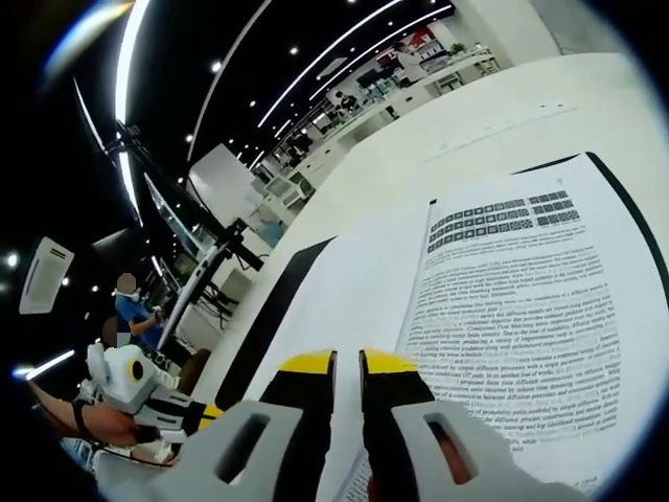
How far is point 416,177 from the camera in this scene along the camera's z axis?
29.8cm

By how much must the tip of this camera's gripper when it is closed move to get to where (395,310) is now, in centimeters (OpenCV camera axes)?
(3.5, -2.2, 3.1)

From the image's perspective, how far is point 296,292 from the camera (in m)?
0.31

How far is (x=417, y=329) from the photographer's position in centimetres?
13.1

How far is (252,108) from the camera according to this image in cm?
387.6

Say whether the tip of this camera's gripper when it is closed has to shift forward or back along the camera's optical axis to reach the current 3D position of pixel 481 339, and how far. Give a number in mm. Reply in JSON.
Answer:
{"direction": "back", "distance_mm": 30}

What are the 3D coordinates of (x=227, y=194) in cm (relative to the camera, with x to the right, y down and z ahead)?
(-229.8, -123.1, 385.6)

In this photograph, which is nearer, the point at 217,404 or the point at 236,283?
the point at 217,404

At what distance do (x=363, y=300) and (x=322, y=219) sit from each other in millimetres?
304

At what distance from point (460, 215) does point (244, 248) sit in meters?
0.57

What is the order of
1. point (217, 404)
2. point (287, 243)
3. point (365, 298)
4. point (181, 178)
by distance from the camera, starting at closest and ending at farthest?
point (365, 298) < point (217, 404) < point (287, 243) < point (181, 178)

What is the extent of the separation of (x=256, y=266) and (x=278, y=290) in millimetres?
301

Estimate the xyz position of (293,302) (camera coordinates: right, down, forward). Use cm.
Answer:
(-6.7, 6.4, 29.1)

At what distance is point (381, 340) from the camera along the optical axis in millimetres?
146

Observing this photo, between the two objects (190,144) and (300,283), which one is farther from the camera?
(190,144)

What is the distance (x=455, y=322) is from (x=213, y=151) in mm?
5282

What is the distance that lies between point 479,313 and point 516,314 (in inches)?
0.93

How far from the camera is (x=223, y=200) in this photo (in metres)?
3.81

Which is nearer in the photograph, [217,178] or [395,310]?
[395,310]

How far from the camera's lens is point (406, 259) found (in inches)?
7.38

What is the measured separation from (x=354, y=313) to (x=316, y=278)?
0.377ft

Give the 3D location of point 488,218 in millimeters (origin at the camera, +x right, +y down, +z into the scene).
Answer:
(115, -30, 145)

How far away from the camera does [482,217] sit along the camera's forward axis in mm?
151

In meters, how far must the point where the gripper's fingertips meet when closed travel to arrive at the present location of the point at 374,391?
0.06

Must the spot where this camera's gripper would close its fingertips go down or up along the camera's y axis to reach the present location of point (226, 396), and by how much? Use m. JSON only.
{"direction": "down", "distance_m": 0.142}

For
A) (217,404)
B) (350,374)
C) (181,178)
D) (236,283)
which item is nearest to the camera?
(350,374)

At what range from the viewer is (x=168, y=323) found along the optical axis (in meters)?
0.34
